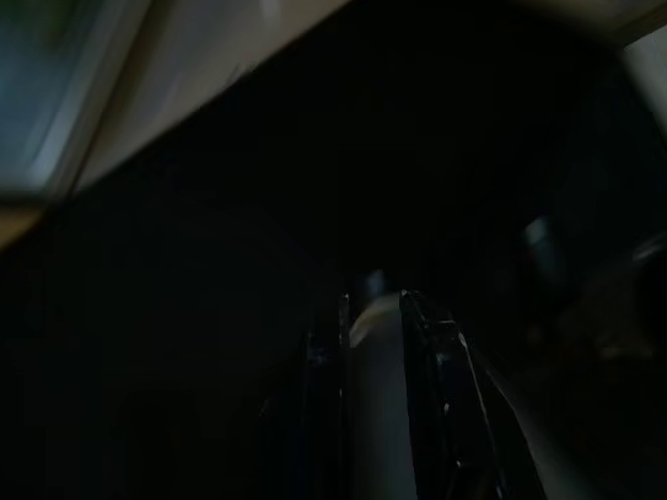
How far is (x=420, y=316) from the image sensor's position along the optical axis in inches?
3.69

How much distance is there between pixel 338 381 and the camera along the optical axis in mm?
76

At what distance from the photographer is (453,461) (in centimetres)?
6.6

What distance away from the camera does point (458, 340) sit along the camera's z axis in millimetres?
86

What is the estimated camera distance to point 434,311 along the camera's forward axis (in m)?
0.097

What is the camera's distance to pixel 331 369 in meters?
0.078

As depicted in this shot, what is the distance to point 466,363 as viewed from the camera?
0.264 feet

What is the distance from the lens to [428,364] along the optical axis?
81 millimetres

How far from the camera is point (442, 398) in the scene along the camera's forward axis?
74 millimetres
